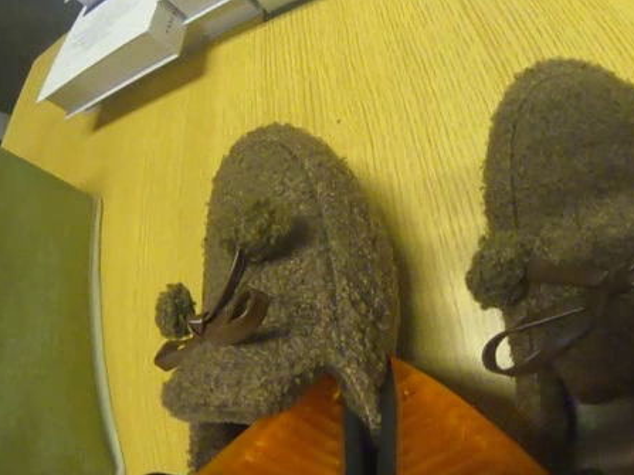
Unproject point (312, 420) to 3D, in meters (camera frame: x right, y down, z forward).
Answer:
(-0.002, 0.055, 0.113)

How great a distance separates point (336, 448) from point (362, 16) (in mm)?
284

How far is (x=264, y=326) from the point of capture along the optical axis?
0.137 metres

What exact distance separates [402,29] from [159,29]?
180mm

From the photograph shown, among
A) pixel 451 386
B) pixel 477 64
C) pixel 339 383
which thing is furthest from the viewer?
pixel 477 64

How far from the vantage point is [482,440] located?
0.095 m

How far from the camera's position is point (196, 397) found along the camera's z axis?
5.11 inches

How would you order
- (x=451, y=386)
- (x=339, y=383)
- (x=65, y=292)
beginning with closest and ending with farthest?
(x=339, y=383), (x=451, y=386), (x=65, y=292)

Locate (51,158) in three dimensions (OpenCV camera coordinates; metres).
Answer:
(-0.309, -0.094, 0.468)

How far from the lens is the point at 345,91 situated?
262mm

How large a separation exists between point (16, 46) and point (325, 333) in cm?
94.6

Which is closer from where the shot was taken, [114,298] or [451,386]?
[451,386]

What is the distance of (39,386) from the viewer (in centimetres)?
24.8

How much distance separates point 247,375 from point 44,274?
236 mm

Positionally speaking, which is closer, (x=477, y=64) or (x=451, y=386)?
(x=451, y=386)

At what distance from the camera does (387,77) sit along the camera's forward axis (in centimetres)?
24.8

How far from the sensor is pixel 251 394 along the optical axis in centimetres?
12.1

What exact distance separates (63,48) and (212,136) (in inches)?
9.16

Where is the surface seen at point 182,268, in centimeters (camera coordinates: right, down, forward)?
(-8.7, 2.4, 29.1)

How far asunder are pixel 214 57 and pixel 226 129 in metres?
0.088

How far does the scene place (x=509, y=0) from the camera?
21.7 centimetres

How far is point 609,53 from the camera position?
0.180 meters

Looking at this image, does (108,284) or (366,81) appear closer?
(366,81)
